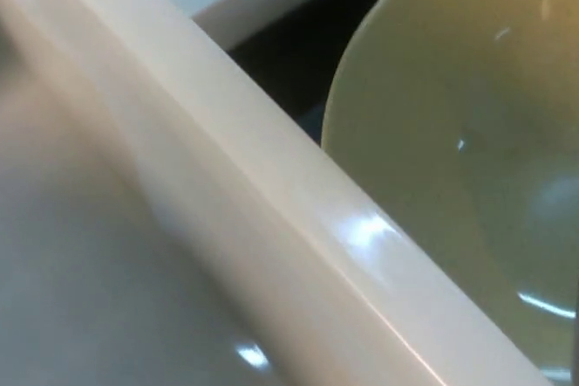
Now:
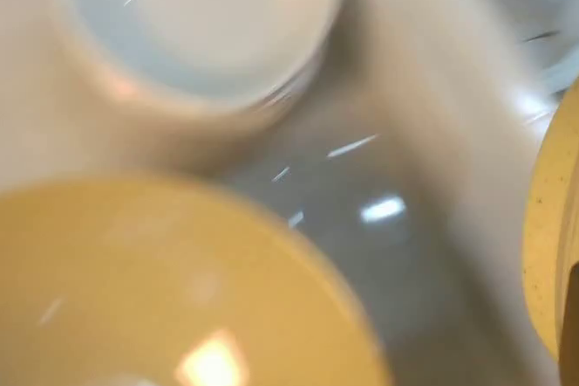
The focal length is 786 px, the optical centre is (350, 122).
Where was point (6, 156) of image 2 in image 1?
out of view
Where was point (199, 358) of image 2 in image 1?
out of view
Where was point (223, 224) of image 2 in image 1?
out of view
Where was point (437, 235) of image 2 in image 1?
[148, 221]
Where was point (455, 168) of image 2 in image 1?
[96, 108]
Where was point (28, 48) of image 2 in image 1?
out of view
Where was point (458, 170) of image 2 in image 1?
[99, 108]
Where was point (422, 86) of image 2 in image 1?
[19, 16]
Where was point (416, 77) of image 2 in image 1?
[11, 10]
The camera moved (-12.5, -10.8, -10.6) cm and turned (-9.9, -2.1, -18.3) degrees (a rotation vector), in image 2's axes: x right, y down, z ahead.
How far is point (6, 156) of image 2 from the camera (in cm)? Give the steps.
Match in image 1: out of view, so can't triangulate
Estimated depth ≈ 45.1 cm
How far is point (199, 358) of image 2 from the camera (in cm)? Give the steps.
Match in image 1: out of view, so can't triangulate
Estimated depth ≈ 35.7 cm
